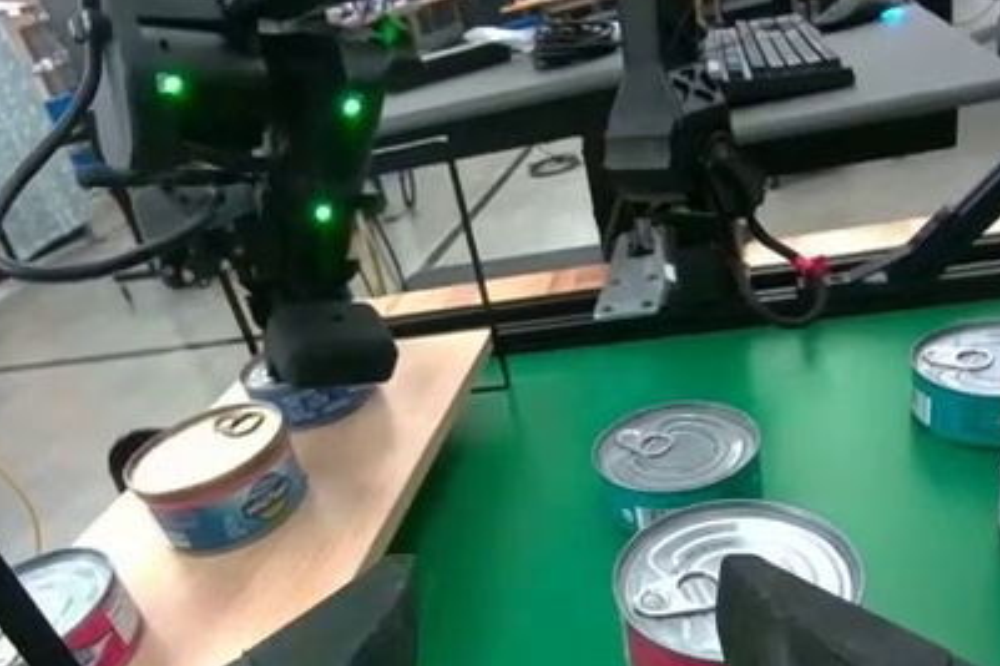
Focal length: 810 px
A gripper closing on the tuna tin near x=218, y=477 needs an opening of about 7.4 centimeters.
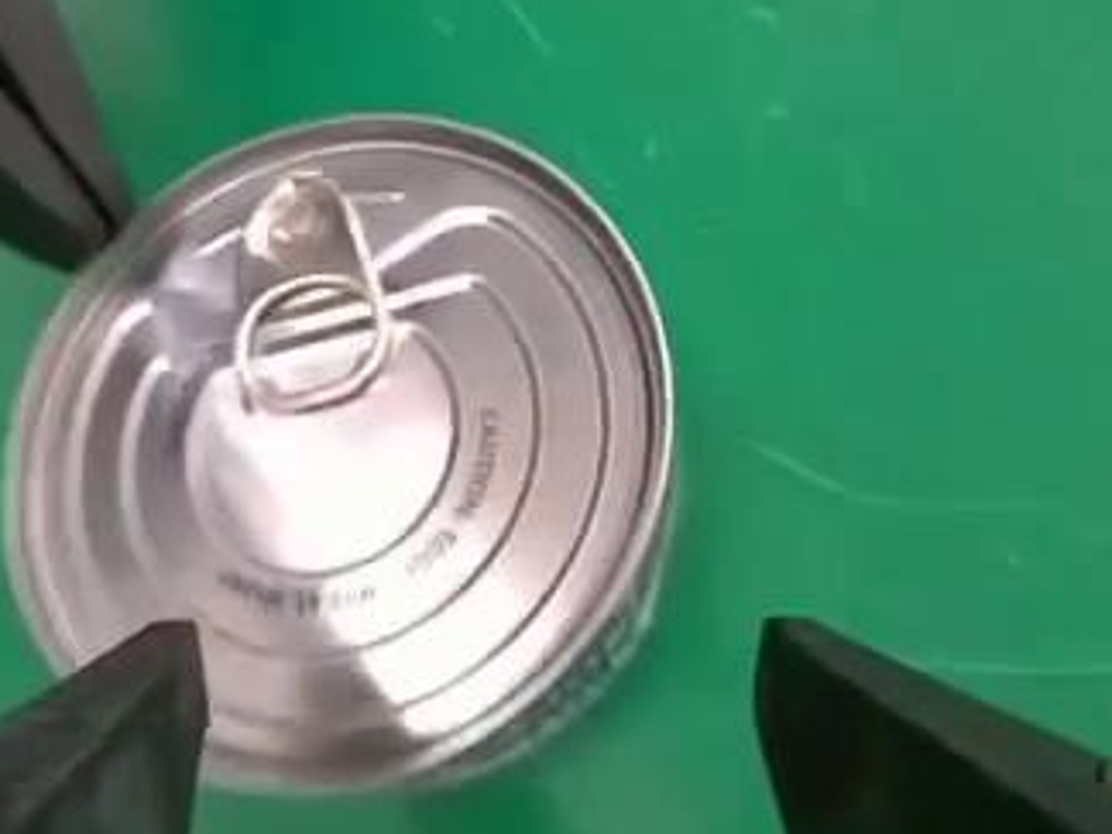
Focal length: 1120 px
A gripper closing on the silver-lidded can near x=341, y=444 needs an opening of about 8.3 centimeters.
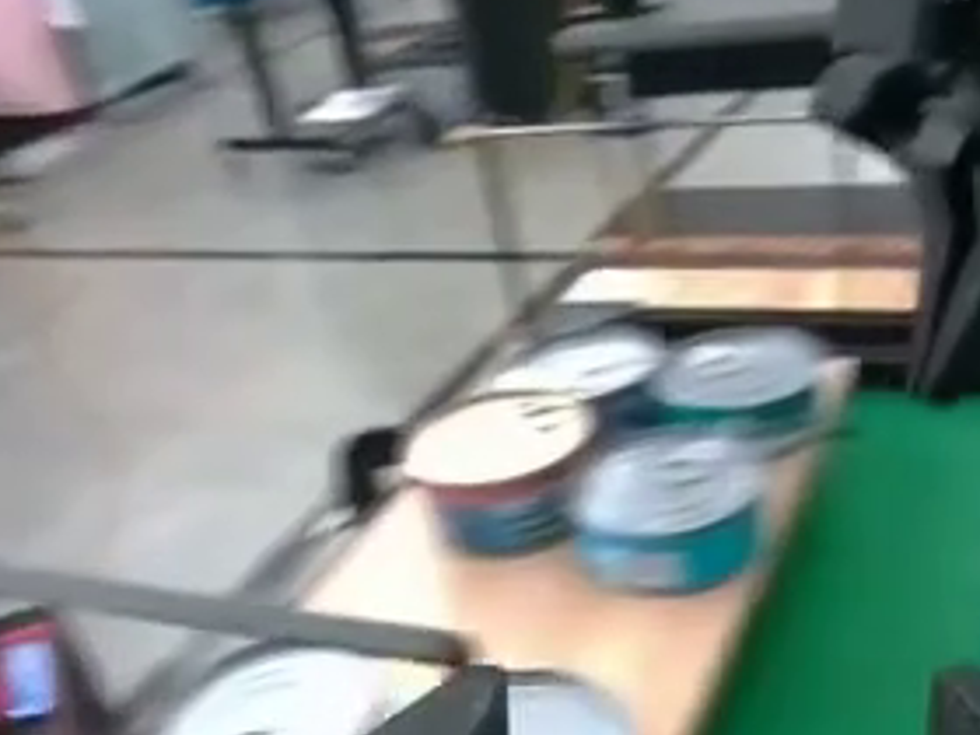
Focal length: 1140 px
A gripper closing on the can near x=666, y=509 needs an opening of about 7.8 centimeters.
